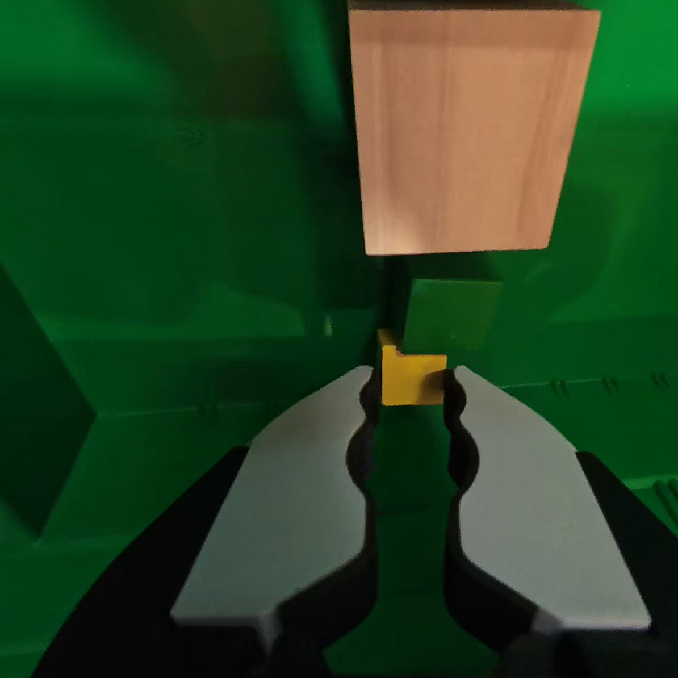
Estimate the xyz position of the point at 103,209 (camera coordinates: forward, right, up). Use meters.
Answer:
(0.135, -0.057, 0.031)

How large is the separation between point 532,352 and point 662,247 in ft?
0.181

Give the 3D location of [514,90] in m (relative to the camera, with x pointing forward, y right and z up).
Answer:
(0.079, 0.031, 0.041)

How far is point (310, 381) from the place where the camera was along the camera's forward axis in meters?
0.174

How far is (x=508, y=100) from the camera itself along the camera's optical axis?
0.263 ft

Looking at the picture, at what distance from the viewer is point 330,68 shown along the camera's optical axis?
115mm

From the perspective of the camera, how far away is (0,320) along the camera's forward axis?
0.143 m

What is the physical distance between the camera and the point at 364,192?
9.0 cm

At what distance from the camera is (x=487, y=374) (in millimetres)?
174

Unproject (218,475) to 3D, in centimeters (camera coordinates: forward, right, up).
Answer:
(9.0, -2.2, -2.7)

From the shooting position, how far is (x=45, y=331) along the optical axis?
0.158m

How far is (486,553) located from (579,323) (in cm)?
12.1

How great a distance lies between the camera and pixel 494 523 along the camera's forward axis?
0.072 m

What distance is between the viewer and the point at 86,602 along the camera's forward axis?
2.67 inches
